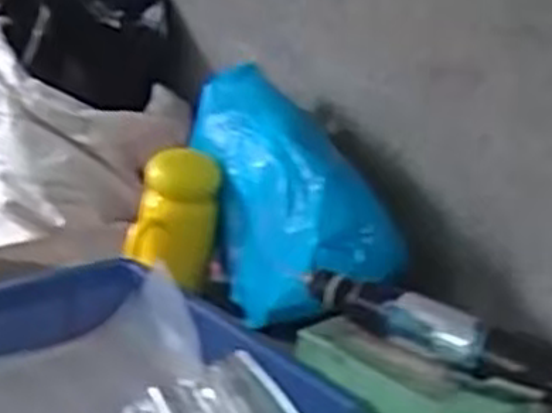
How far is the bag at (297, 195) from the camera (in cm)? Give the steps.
Edges: (202, 85), (321, 315)
Physical size ≈ 24.3 cm
Size in pixels = √((321 - 202)² + (315 - 85)²) = 259 px
Focal length ≈ 980 px
Depth = focal length × physical size / size in pixels = 980 × 24.3 / 259 = 91.9 cm
